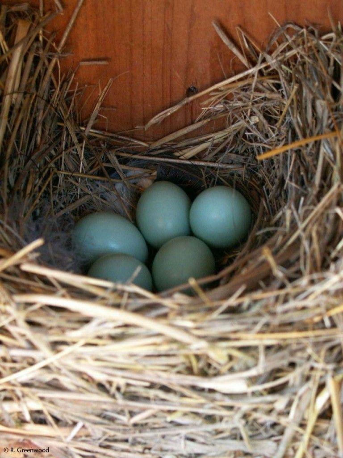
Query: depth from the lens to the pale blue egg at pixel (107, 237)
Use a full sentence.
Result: The camera's distance to the pale blue egg at pixel (107, 237) comes out to 21.1 centimetres.
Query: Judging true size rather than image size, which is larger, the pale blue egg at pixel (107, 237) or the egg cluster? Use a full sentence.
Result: Of the pale blue egg at pixel (107, 237) and the egg cluster, the object with the longer maximum extent is the egg cluster.
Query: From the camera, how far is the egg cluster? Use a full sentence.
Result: The image puts the egg cluster at a depth of 21.9 centimetres.
